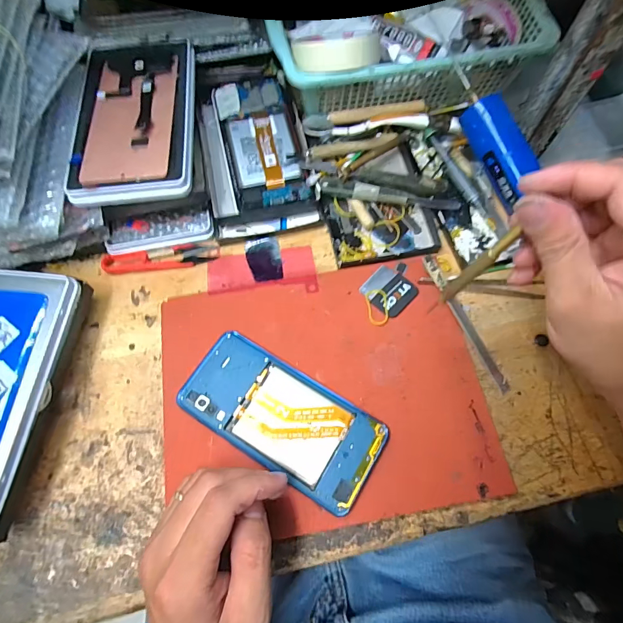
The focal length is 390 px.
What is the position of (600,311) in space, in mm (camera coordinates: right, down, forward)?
(144, 0, 192)

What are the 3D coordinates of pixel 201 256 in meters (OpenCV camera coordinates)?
(-0.105, -0.053, 0.367)

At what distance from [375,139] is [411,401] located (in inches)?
10.23

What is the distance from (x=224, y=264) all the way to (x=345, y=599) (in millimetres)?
351

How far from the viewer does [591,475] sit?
0.954 feet

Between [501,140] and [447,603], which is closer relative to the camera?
[501,140]

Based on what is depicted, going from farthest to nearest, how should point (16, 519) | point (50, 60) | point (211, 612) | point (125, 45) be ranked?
point (125, 45), point (50, 60), point (16, 519), point (211, 612)

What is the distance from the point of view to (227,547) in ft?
0.74

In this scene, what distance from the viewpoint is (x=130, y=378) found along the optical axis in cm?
32.5

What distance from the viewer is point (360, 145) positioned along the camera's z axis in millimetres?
382

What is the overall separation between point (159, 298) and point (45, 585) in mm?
223

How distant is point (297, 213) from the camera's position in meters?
0.38

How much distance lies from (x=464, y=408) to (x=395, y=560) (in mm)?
217

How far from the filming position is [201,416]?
0.995 ft

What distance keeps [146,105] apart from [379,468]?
363 mm

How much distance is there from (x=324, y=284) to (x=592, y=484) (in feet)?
0.85

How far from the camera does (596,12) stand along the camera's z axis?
27.3 centimetres

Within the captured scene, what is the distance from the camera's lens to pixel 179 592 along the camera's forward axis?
198mm

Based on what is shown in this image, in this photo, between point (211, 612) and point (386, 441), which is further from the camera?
point (386, 441)

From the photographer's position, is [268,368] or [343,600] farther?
[343,600]

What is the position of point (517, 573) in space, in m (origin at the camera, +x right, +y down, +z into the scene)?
(0.209, 0.265, 0.390)

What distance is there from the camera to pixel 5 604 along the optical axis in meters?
0.26

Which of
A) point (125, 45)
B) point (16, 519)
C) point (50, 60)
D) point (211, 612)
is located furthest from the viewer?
point (125, 45)
